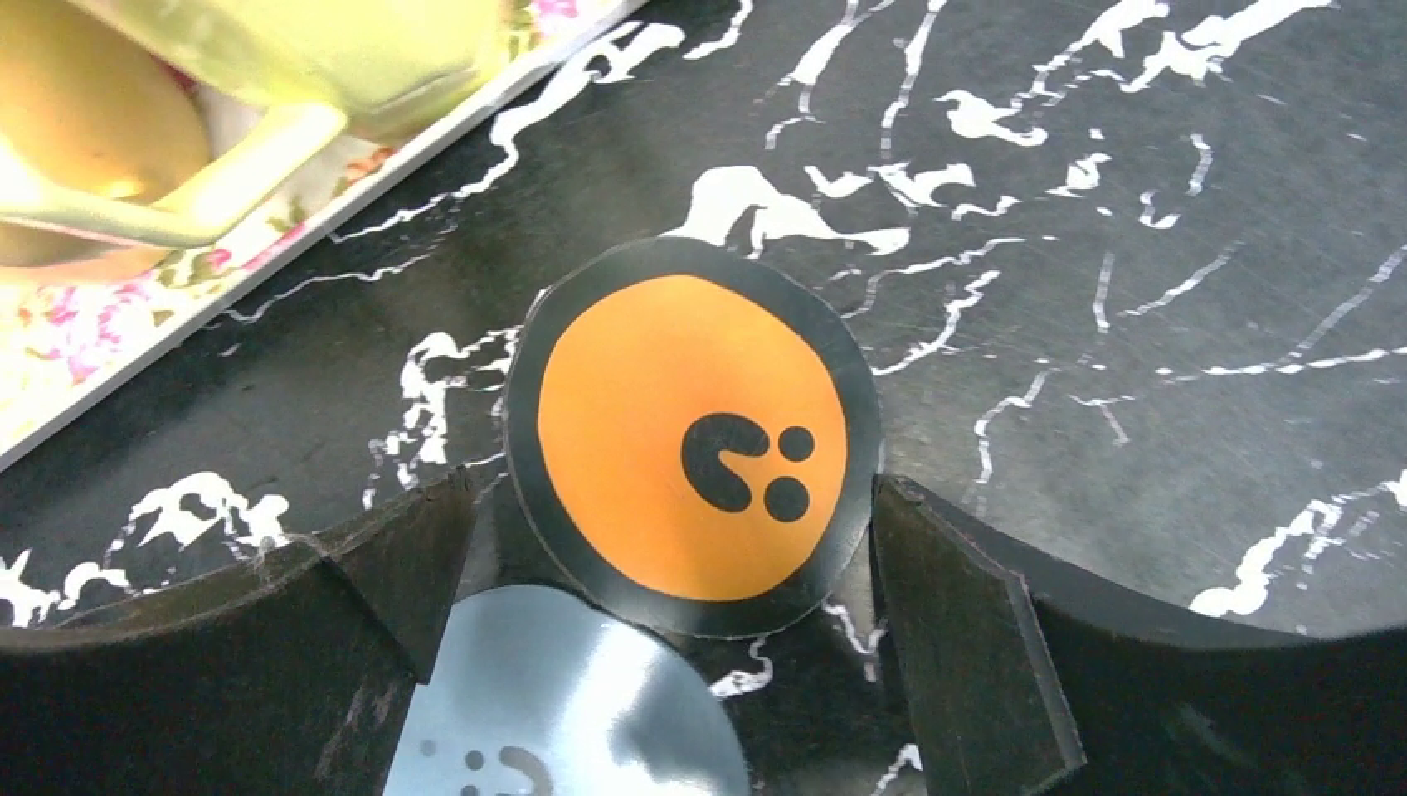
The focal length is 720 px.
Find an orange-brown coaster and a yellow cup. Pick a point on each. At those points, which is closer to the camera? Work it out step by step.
Orange-brown coaster: at (691, 402), depth ~ 15.9 cm
Yellow cup: at (359, 67), depth ~ 13.8 cm
Comparison: 13.8 < 15.9
Closer to the camera: yellow cup
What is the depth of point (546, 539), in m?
0.162
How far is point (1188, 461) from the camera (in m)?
0.147
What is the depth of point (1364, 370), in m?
0.144
